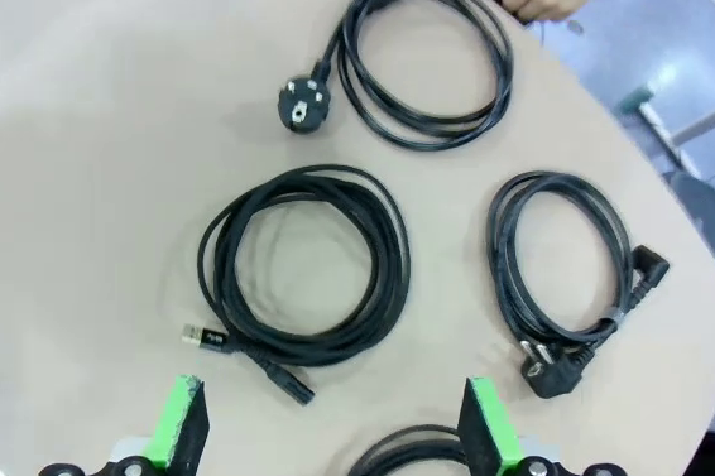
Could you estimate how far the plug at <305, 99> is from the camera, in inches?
Its depth is about 11.5 in.

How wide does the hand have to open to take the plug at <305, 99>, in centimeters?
3.4 cm

